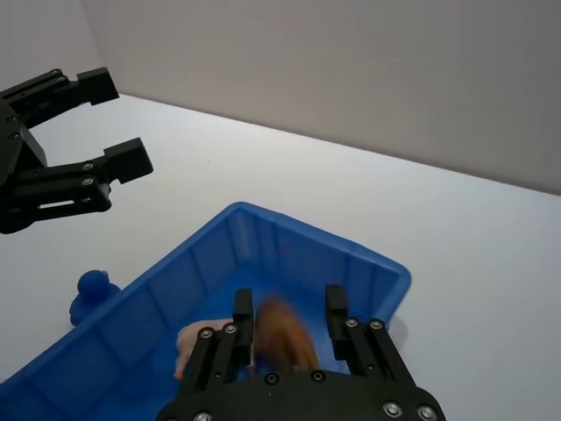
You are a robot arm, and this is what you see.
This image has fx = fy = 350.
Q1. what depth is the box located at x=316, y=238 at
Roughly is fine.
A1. 295 millimetres

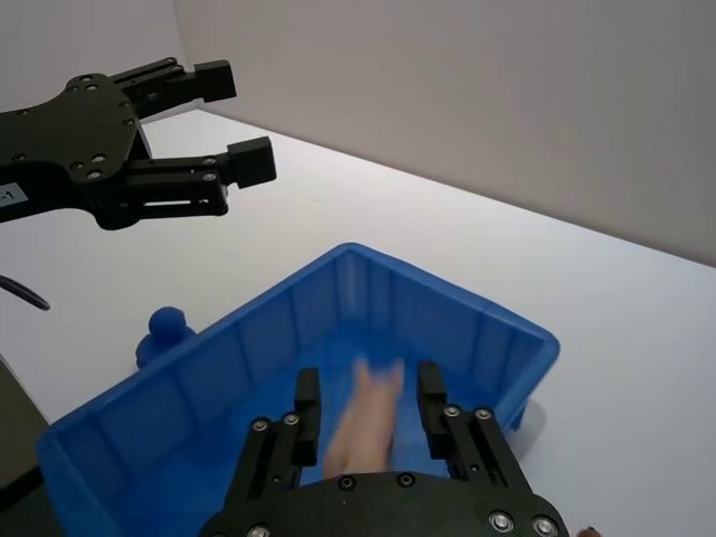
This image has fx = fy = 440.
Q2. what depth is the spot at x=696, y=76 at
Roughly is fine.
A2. 383 millimetres

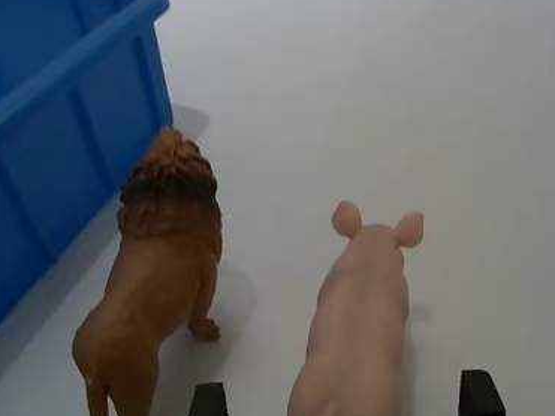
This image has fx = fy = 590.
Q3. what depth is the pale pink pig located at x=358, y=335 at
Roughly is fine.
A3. 159 millimetres

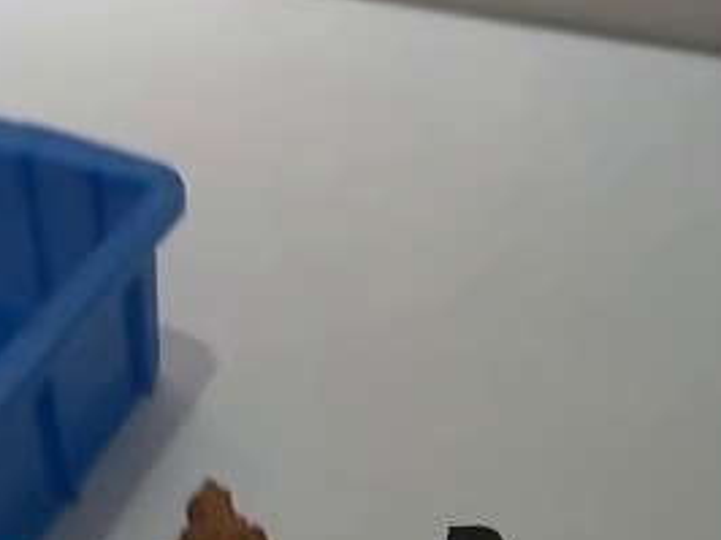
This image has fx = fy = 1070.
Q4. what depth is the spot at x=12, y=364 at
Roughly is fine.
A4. 239 millimetres

